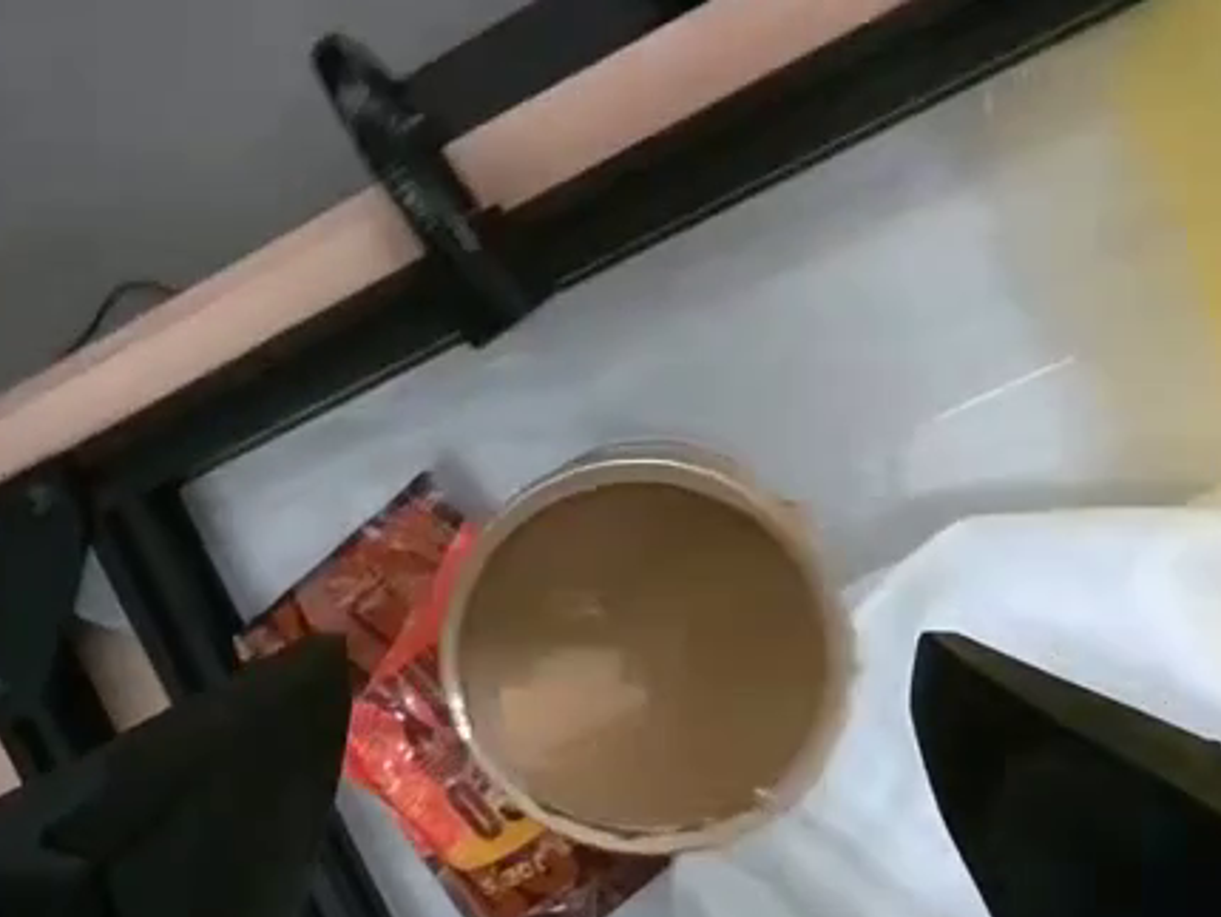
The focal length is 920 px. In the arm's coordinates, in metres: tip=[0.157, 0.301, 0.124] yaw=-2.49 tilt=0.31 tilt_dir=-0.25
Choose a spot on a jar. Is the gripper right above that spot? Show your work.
Jar: pixel (640, 651)
Where the gripper would land: (659, 635)
Error right in the picture: about -0.003 m
Error up in the picture: about -0.003 m
Picture right, in the arm's axes = (cos(yaw), sin(yaw)) = (cos(-2.49), sin(-2.49)) = (-0.795, -0.606)
Picture up, in the arm's axes = (-sin(yaw), cos(yaw)) = (0.606, -0.795)
Move = error right * picture right + error up * picture up = -0.003 * (-0.795, -0.606) + (-0.003) * (0.606, -0.795) = (0.001, 0.004) m
Goal = tip + move = (0.157, 0.301) + (0.001, 0.004) = (0.158, 0.305) m
Length of the move = sqrt(0.001^2 + 0.004^2) = 0.004 m
Lined up (within 0.02 m)? 0.004 < 0.02, so yes
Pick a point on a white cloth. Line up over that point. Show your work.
White cloth: pixel (1148, 611)
Where the gripper would land: (659, 635)
Error right in the picture: about 0.091 m
Error up in the picture: about -0.008 m (as if seen from straight overhead; perspective puts the point's pixel above the landing spot)
Picture right, in the arm's axes = (cos(yaw), sin(yaw)) = (cos(-2.49), sin(-2.49)) = (-0.795, -0.606)
Picture up, in the arm's axes = (-sin(yaw), cos(yaw)) = (0.606, -0.795)
Move = error right * picture right + error up * picture up = 0.091 * (-0.795, -0.606) + (-0.008) * (0.606, -0.795) = (-0.077, -0.049) m
Goal = tip + move = (0.157, 0.301) + (-0.077, -0.049) = (0.080, 0.252) m
Length of the move = sqrt((-0.077)^2 + (-0.049)^2) = 0.091 m
Lined up before the move (within 0.02 m)? 0.091 >= 0.02, so no
